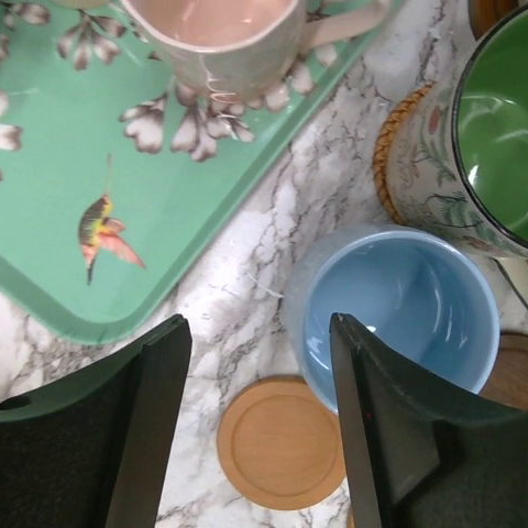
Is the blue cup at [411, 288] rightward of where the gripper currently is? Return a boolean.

true

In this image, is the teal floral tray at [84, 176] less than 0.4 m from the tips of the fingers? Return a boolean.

true

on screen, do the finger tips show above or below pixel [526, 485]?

The finger tips appear above pixel [526, 485] in the picture.

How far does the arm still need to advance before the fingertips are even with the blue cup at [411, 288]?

Along the tool axis, the blue cup at [411, 288] sits beyond the tool tip by 8.2 cm.

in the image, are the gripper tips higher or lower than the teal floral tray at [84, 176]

In the image, the gripper tips appear lower than the teal floral tray at [84, 176].

